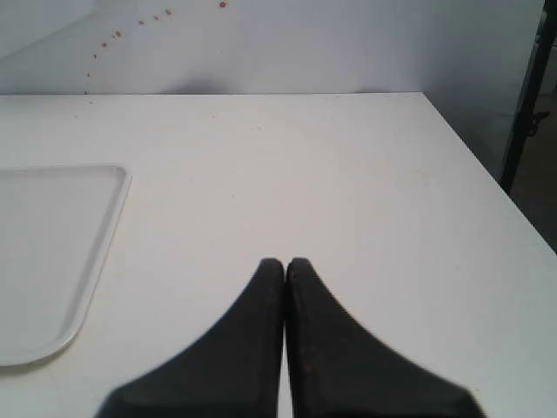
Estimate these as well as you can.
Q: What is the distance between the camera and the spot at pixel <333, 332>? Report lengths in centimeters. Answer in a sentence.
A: Along the camera's viewing axis, the spot at pixel <333, 332> is 7.8 centimeters out.
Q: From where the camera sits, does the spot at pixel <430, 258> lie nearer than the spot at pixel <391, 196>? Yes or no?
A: yes
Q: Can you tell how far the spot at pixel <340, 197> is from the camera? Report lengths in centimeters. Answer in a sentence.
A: The distance between the lens and the spot at pixel <340, 197> is 48.4 centimeters.
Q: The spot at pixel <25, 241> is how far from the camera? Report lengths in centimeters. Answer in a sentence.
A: Seen from the camera, the spot at pixel <25, 241> lies at a depth of 41.5 centimeters.
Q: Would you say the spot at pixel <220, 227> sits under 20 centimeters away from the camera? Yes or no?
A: no
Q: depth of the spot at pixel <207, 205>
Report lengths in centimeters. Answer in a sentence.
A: The depth of the spot at pixel <207, 205> is 46.9 centimeters.
